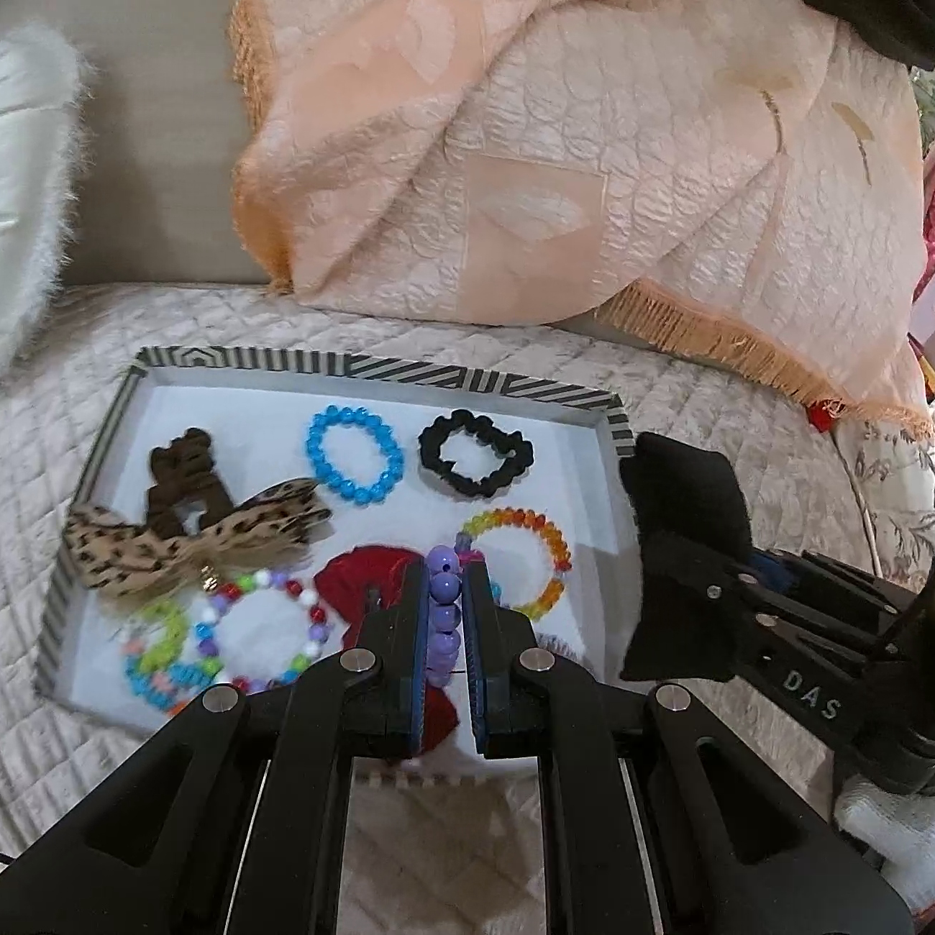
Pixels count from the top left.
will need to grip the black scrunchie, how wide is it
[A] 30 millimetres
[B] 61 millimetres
B
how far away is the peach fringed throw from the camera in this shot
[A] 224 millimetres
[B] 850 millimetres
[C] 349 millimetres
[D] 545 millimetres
A
